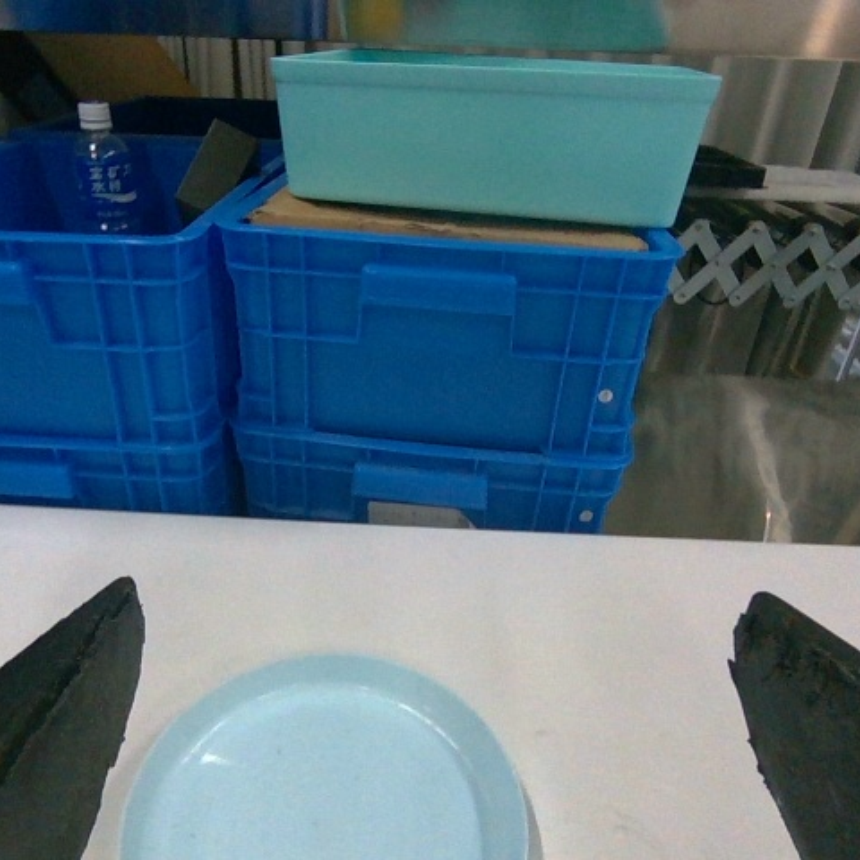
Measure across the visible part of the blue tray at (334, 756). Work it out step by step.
True span ≈ 17.9 cm
Edge pixels: (147, 756), (506, 756)
Span in pixels = 506 - 147 = 359 px
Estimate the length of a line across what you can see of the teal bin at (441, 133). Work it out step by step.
True span ≈ 29.9 cm
Edge pixels: (280, 124), (695, 149)
Span in pixels = sqrt((695 - 280)^2 + (149 - 124)^2) = 416 px
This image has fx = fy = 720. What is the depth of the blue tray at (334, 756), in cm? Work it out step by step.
Depth = focal length * true span / span in pixels = 720 * 17.9 / 359 = 35.9 cm
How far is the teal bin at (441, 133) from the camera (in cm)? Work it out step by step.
Depth = focal length * true span / span in pixels = 720 * 29.9 / 416 = 51.8 cm
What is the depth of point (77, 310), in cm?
48.0
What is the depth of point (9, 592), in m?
0.47
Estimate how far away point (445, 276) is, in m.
0.48
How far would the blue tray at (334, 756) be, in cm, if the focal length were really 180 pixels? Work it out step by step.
Depth = focal length * true span / span in pixels = 180 * 17.9 / 359 = 9.0 cm
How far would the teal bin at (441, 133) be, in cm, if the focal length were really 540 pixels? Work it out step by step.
Depth = focal length * true span / span in pixels = 540 * 29.9 / 416 = 38.8 cm
